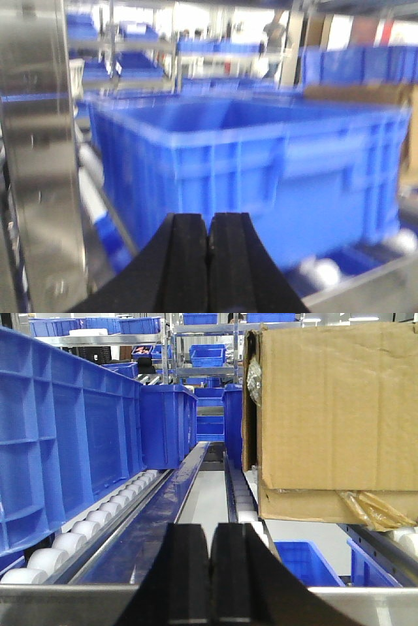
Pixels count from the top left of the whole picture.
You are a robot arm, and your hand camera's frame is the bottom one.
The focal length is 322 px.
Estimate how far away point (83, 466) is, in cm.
35.4
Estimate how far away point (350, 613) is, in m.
0.228
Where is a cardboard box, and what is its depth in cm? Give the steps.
Position in the image: (333, 418)
Edges: (330, 327), (330, 522)
Size in the image = 522 - 327 = 195 px
Actual size: about 19.5 cm
Depth = focal length * actual size / size in the image = 322 * 19.5 / 195 = 32.2 cm
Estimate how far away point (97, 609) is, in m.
0.229
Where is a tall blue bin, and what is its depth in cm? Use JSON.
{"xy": [59, 437], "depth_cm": 30.5}
